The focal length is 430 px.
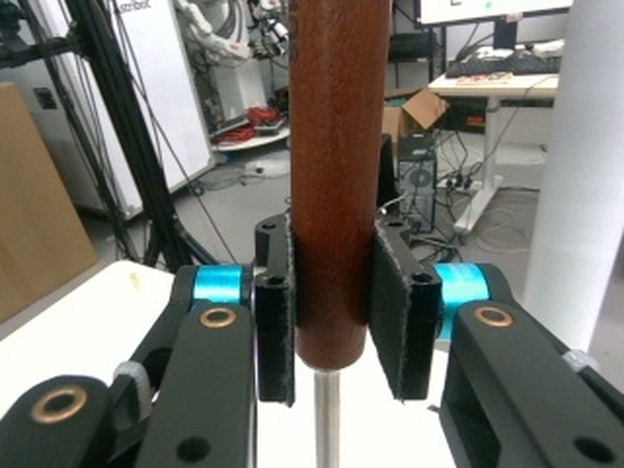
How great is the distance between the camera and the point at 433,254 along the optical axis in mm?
1759

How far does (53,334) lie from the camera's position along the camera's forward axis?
61.2 centimetres

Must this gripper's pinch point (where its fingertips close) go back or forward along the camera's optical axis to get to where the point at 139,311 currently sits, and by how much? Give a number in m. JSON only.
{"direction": "forward", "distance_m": 0.519}

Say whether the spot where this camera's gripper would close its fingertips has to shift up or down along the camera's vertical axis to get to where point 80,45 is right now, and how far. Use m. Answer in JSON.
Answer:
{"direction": "up", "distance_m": 0.556}

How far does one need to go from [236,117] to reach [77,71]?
1.702 meters

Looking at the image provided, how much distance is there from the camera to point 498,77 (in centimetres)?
140.7

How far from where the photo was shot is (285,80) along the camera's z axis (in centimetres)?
358.0

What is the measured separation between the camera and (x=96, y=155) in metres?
1.334

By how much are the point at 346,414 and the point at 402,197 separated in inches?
56.18

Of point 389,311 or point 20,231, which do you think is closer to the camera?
point 389,311

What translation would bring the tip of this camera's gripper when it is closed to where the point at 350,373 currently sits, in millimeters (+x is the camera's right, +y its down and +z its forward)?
(41, 151, 370)

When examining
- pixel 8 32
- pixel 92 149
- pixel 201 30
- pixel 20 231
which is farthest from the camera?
pixel 201 30

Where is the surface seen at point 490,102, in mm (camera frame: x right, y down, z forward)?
(705, -523, 1722)

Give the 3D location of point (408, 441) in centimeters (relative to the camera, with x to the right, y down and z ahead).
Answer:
(9.0, 19.6, 40.5)

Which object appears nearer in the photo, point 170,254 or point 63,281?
point 170,254

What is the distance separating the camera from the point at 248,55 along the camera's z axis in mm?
2980

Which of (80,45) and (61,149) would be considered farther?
(61,149)

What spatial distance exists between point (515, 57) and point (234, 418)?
176.8cm

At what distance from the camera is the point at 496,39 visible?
1667 millimetres

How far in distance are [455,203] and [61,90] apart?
1.676 metres

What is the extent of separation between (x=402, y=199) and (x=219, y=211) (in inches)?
41.93

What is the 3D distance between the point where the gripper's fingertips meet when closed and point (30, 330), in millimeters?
690

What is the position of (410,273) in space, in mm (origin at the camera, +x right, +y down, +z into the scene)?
(18, 7, 80)

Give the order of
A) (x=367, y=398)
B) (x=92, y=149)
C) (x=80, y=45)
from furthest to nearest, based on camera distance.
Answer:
(x=92, y=149) → (x=80, y=45) → (x=367, y=398)

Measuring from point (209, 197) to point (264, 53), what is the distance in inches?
46.64

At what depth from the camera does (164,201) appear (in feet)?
4.874

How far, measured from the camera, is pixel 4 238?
1638 millimetres
